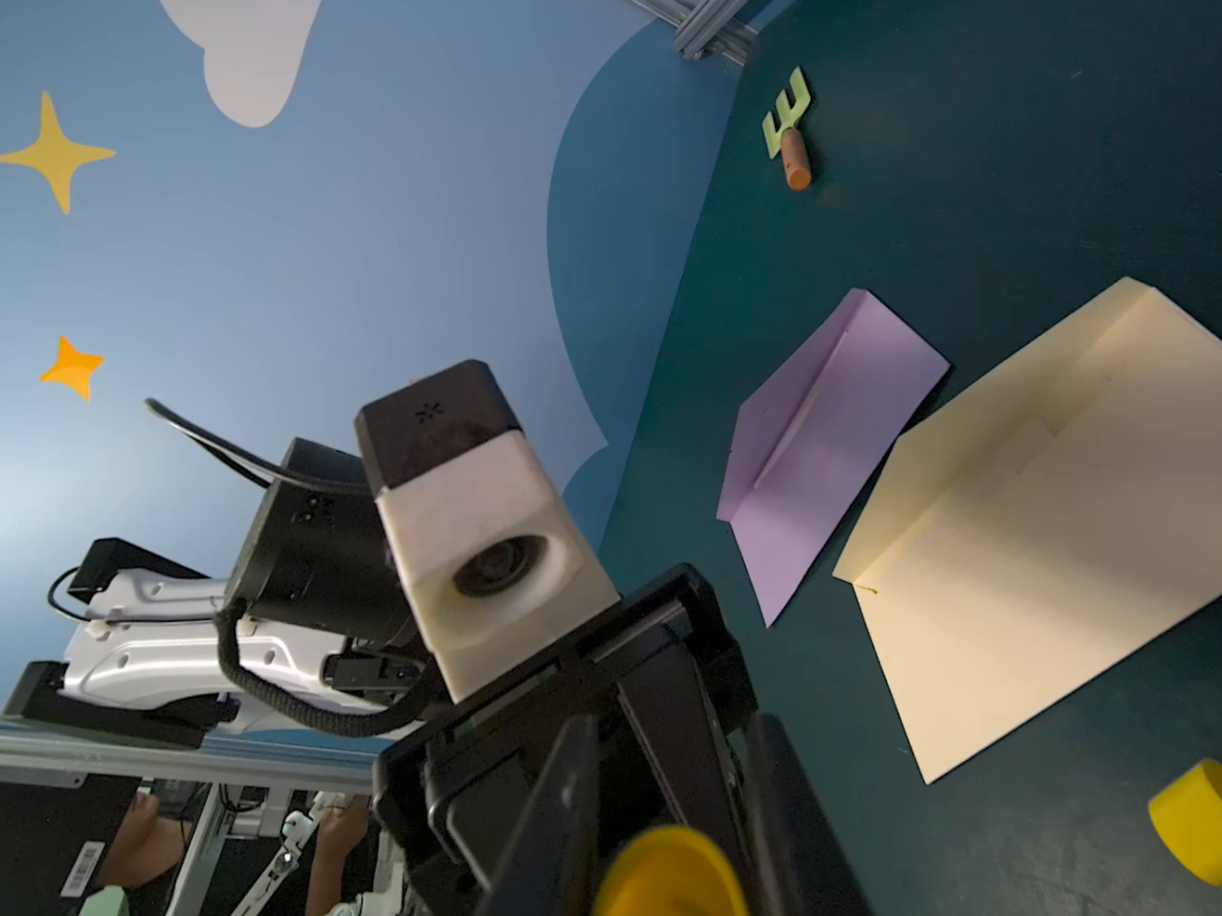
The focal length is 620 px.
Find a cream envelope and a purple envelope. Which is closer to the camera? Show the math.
Cream envelope: at (1120, 472), depth ≈ 27.0 cm
Purple envelope: at (823, 419), depth ≈ 46.8 cm
Comparison: 27.0 < 46.8
Answer: cream envelope
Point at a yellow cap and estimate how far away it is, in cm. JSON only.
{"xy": [1219, 828], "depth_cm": 19.6}
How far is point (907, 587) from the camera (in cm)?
35.7
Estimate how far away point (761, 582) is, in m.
0.48
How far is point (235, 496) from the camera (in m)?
0.70
